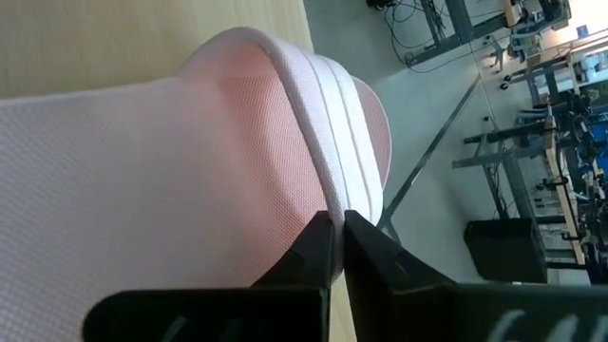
* **depth excess of point <472, 103> over point <371, 316>:** 3.56 metres
* **3D dist point <527, 250> to point <472, 103>:** 1.77 metres
* **more distant: point <489, 91> or point <421, 270>:** Point <489, 91>
* **point <527, 250> range from camera:** 2.72 metres
* **point <521, 164> range from camera:** 3.09 metres
